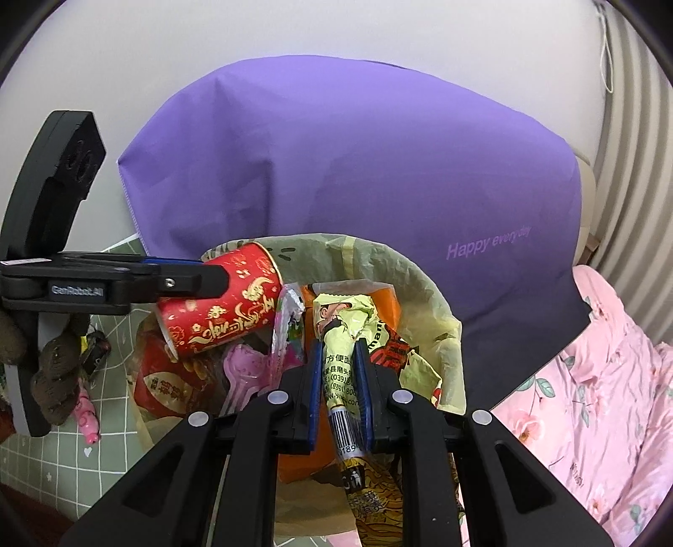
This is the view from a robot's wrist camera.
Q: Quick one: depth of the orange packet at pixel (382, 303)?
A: 14.7 cm
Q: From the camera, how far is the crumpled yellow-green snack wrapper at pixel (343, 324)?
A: 12.4 cm
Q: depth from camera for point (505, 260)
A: 43.4 cm
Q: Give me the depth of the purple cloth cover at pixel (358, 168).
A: 25.6 cm
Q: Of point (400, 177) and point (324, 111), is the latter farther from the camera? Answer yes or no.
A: No
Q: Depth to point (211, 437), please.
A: 6.2 cm
